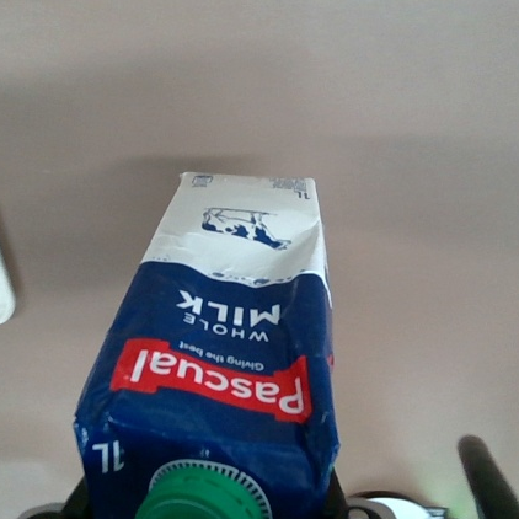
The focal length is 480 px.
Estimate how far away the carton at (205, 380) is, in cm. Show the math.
Actual size ≈ 6.7 cm
Edges: (86, 380), (331, 380)
Apparent size = 331 − 86 = 245 px
Depth = focal length × actual size ÷ apparent size = 480 × 6.7 ÷ 245 = 13.1 cm
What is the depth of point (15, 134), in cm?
39.7
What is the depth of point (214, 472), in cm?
11.4
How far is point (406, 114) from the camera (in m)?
0.373
